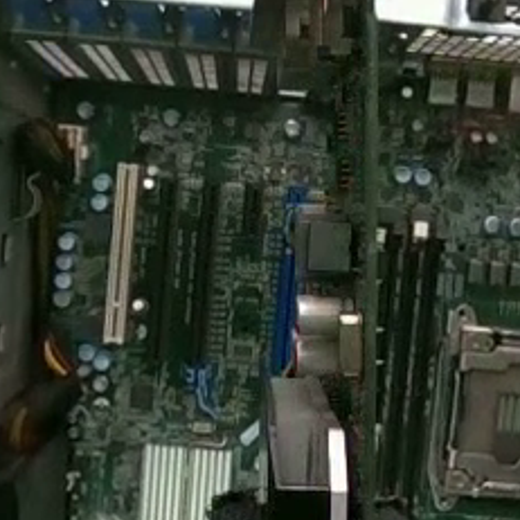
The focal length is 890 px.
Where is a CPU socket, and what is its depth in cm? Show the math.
Location: (512, 401)
Edges: (506, 499), (514, 332)
Size in pixels = sqrt((514 - 506)^2 + (499 - 332)^2) = 167 px
Real size ≈ 8.3 cm
Depth = focal length * real size / size in pixels = 890 * 8.3 / 167 = 44.2 cm
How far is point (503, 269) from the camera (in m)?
0.431
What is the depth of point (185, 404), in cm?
43.5
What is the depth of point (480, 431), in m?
0.437
